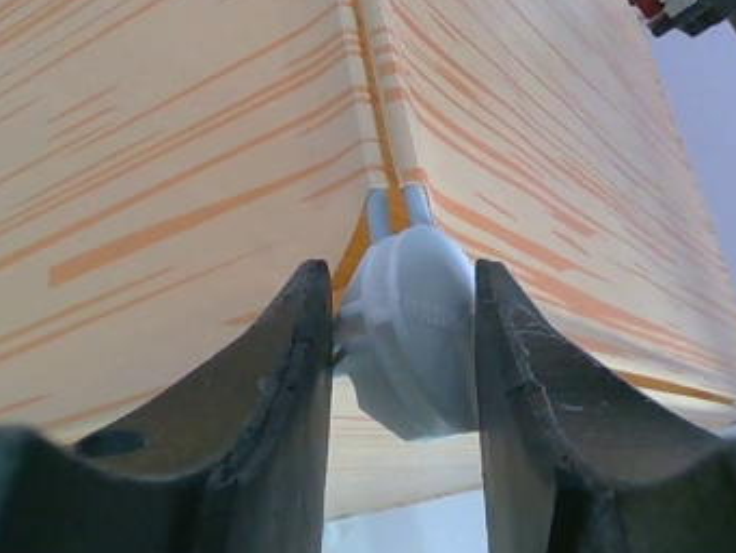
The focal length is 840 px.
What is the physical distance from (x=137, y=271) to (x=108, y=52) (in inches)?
2.44

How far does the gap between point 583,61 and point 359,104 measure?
0.681 feet

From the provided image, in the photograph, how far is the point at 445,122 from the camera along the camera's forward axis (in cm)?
17.9

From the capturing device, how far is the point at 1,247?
215 mm

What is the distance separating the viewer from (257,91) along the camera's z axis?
17.6cm

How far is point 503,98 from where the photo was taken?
22.2cm

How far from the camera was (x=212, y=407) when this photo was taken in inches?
3.47

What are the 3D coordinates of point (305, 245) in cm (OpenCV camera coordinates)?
(-1.2, -0.6, 16.0)

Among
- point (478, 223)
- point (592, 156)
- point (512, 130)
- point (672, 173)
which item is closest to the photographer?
point (478, 223)

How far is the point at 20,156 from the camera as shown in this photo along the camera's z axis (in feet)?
0.723

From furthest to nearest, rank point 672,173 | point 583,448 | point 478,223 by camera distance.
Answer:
point 672,173 → point 478,223 → point 583,448

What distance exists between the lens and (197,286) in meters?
0.174

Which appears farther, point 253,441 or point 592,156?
point 592,156

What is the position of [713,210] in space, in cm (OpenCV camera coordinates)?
(36.7, -7.0, 87.1)

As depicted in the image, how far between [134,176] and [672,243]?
254mm

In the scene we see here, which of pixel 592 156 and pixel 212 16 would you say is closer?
pixel 212 16

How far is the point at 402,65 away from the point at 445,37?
37mm

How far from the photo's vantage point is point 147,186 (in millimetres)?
188

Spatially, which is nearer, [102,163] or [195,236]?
[195,236]

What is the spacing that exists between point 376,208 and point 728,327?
31.3 cm

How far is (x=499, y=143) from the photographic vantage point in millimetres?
208

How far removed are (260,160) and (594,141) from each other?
17.0 centimetres

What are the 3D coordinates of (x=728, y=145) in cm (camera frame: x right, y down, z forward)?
(38.6, -13.9, 86.9)
